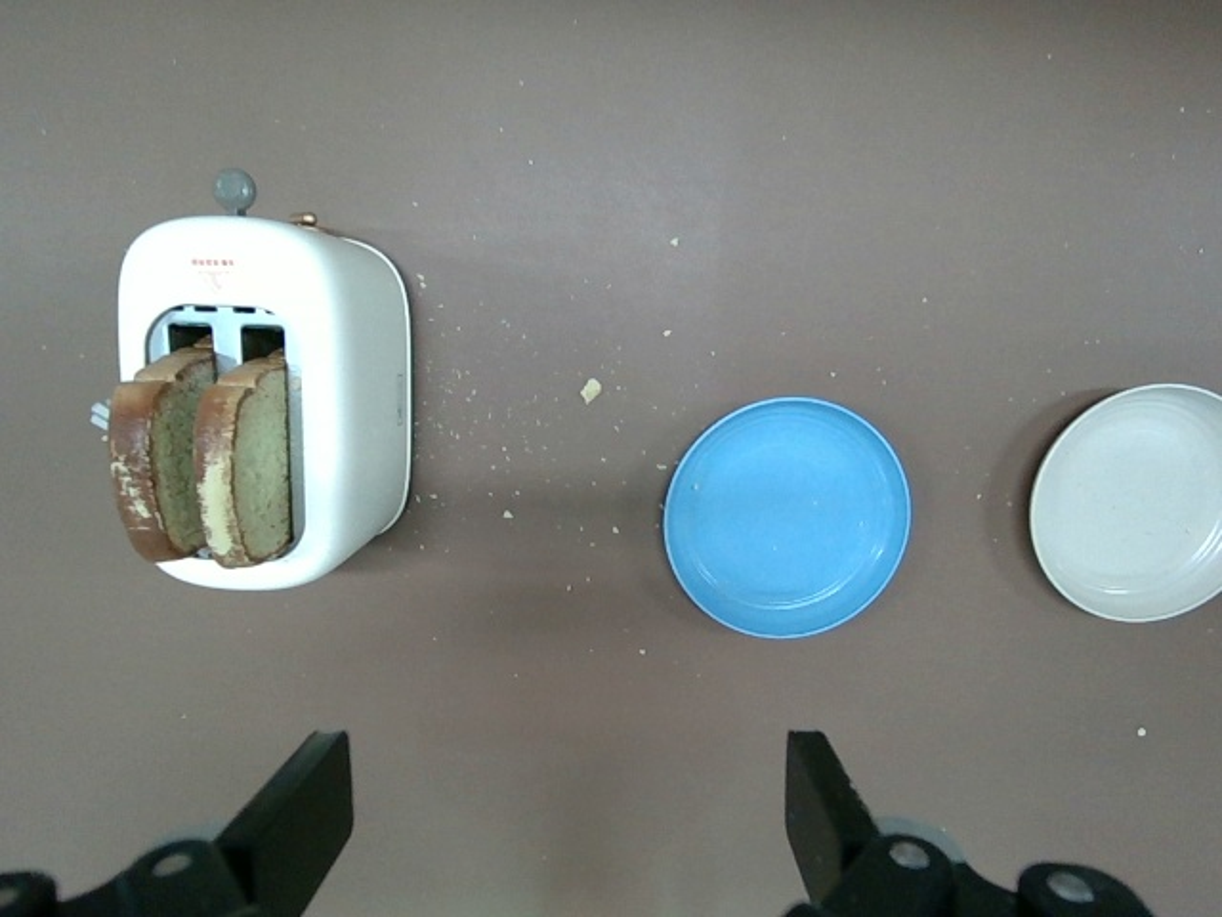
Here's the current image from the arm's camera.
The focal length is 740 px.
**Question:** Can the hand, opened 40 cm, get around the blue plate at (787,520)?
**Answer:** yes

